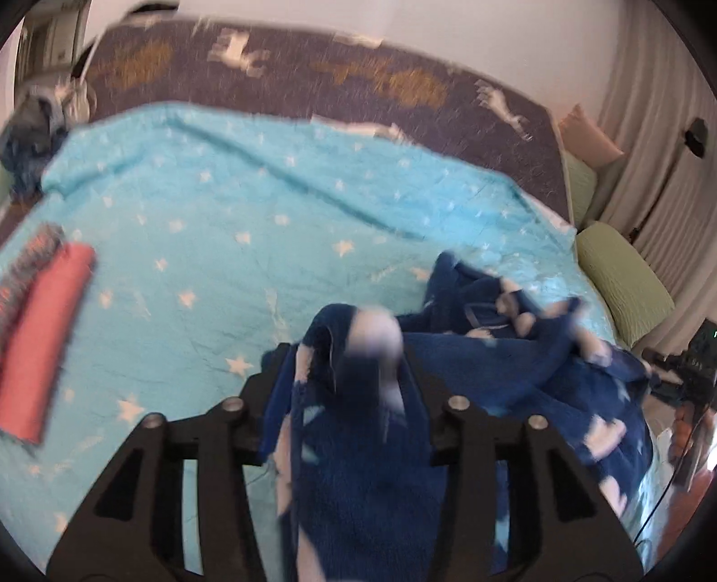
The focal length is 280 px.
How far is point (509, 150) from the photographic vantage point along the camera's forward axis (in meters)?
0.751

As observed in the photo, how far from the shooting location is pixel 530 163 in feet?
2.520

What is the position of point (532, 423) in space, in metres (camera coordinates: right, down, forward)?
(0.054, 0.041, 0.066)

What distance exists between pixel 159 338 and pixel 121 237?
0.225 metres

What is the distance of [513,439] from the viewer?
66 mm

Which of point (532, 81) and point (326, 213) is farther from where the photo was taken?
point (532, 81)

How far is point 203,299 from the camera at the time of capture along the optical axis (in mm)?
226

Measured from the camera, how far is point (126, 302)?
8.21 inches

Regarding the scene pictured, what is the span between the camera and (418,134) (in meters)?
0.680

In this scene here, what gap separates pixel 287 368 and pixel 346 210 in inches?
17.91

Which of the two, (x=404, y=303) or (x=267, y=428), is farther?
(x=404, y=303)

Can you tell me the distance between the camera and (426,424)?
0.247ft

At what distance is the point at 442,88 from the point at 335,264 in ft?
2.709

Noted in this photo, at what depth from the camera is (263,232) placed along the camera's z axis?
328mm

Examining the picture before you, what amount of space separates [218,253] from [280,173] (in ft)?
0.982

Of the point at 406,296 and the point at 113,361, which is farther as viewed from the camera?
the point at 406,296

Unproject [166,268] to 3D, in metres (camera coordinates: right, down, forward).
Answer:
(-0.205, -0.023, 0.247)

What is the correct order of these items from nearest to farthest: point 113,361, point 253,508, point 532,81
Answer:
point 253,508 → point 113,361 → point 532,81

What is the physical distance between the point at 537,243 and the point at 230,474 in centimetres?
89.0

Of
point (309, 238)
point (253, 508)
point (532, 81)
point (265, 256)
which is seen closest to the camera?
point (253, 508)

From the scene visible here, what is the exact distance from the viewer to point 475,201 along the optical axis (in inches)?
25.39

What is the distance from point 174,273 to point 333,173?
395mm

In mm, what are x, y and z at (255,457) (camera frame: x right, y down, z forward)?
(-28, 47, 64)
